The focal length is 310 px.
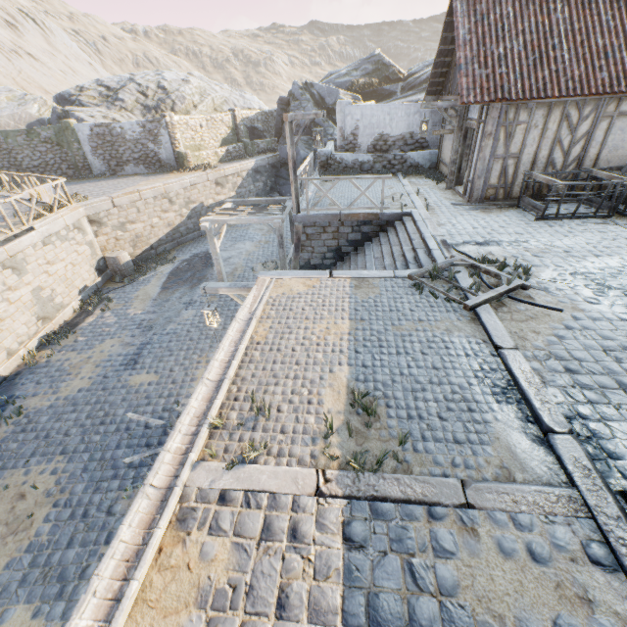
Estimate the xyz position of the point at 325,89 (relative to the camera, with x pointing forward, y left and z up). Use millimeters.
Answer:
(23688, -925, 16914)

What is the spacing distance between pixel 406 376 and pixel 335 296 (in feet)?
7.99

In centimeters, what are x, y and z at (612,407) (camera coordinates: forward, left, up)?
(374, -357, -112)

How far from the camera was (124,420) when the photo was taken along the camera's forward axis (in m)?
8.09

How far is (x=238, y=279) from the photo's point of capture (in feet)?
47.1

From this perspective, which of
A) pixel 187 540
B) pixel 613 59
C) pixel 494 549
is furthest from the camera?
pixel 613 59

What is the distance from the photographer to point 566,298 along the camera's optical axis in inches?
225

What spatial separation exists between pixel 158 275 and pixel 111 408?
8313mm

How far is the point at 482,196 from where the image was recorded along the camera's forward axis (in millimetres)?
10523

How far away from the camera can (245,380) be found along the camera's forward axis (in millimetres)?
4512

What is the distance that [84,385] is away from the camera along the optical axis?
30.3ft

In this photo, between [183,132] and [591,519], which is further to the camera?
[183,132]

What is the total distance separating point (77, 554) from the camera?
5660 mm

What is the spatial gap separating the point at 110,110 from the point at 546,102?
28.9 m

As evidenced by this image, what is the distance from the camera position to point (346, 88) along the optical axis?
87.0 feet

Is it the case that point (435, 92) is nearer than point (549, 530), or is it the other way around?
point (549, 530)

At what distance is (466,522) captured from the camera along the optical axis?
283 cm

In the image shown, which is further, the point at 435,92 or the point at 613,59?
the point at 435,92

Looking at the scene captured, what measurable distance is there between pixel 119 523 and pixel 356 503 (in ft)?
18.4

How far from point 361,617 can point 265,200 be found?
13.9 metres

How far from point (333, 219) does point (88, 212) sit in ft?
37.2

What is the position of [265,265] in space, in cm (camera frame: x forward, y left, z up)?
(1543, 239, 234)

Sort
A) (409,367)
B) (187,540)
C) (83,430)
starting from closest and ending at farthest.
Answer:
(187,540) < (409,367) < (83,430)
